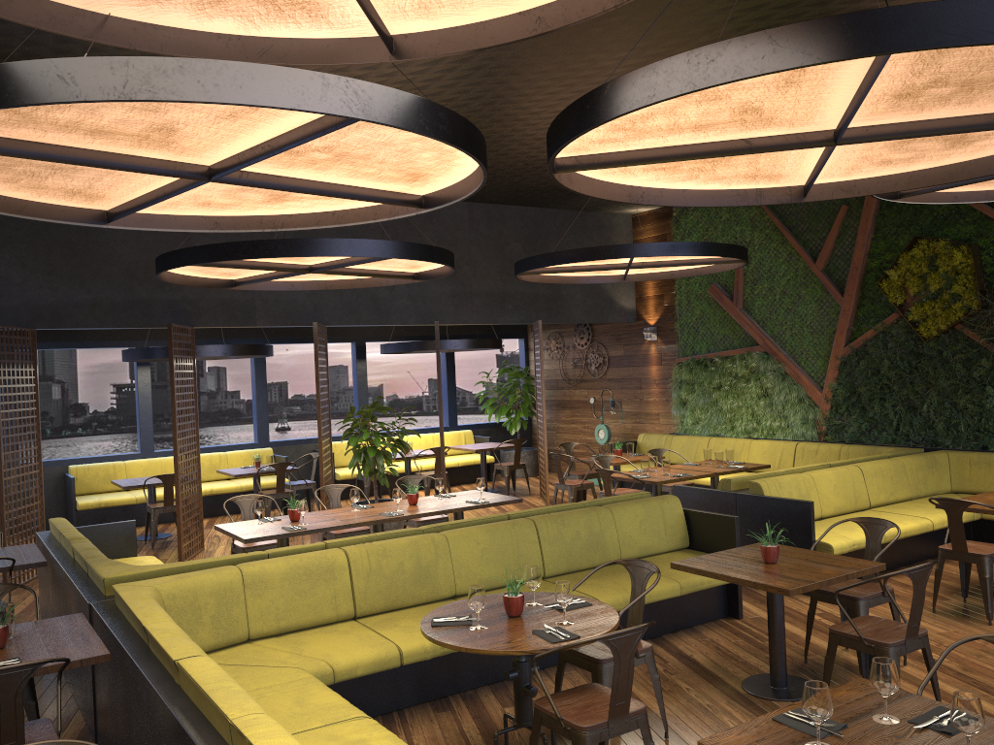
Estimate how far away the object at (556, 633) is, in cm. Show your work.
Endpoints: (532, 631), (579, 638)
Physical size ≈ 22.6 cm
Size in pixels = √((579 − 532)² + (638 − 631)²) = 48 px
Focal length ≈ 860 px
Depth = focal length × physical size / size in pixels = 860 × 22.6 / 48 = 404.9 cm
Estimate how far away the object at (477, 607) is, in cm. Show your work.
Endpoints: (476, 585), (478, 630)
Physical size ≈ 22.3 cm
Size in pixels = √((478 − 476)² + (630 − 585)²) = 45 px
Depth = focal length × physical size / size in pixels = 860 × 22.3 / 45 = 426.2 cm
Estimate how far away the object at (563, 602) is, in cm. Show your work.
Endpoints: (560, 580), (568, 625)
Physical size ≈ 22.5 cm
Size in pixels = √((568 − 560)² + (625 − 580)²) = 46 px
Depth = focal length × physical size / size in pixels = 860 × 22.5 / 46 = 420.7 cm
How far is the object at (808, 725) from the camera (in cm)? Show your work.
Endpoints: (778, 714), (842, 734)
Physical size ≈ 22.9 cm
Size in pixels = √((842 − 778)² + (734 − 714)²) = 67 px
Depth = focal length × physical size / size in pixels = 860 × 22.9 / 67 = 293.9 cm
